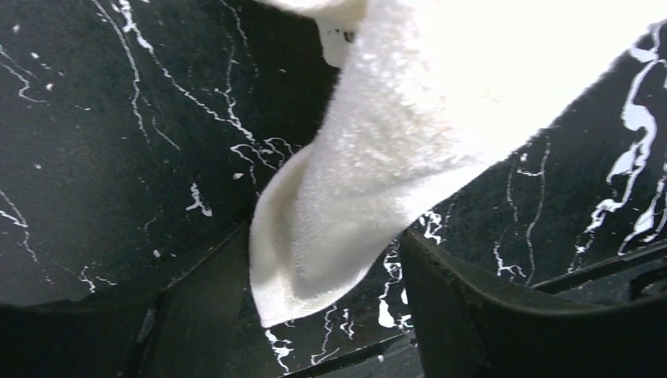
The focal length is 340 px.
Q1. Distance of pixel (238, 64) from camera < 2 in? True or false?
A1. false

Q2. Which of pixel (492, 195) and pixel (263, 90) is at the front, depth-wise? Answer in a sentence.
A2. I'd say pixel (263, 90).

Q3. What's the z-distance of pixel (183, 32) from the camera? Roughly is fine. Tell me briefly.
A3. About 4 in from the camera.

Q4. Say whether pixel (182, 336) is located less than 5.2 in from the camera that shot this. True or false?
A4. true

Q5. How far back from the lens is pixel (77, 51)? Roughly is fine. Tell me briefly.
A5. Around 4 in.

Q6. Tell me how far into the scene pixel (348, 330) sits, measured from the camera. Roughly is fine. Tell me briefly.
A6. Somewhere near 8 in.

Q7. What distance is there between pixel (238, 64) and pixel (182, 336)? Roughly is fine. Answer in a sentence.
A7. It's about 3 in.

